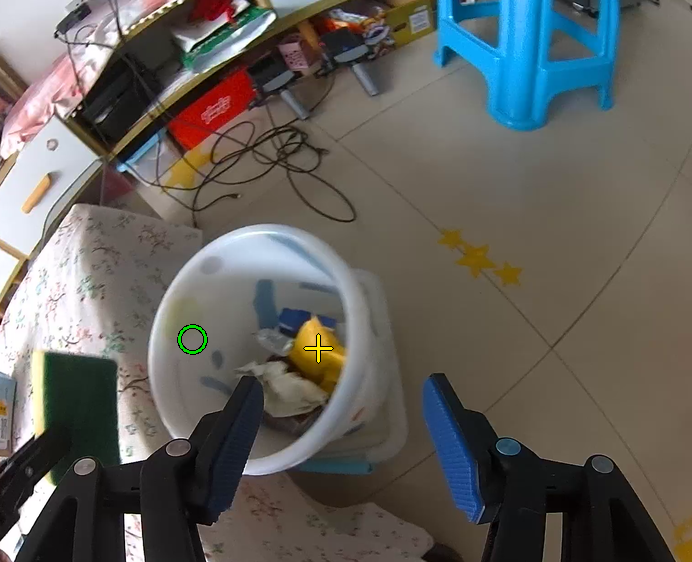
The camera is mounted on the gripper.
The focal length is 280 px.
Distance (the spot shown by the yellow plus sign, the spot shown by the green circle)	4.9 in
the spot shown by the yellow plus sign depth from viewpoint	10.4 in
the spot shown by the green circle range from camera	11.1 in
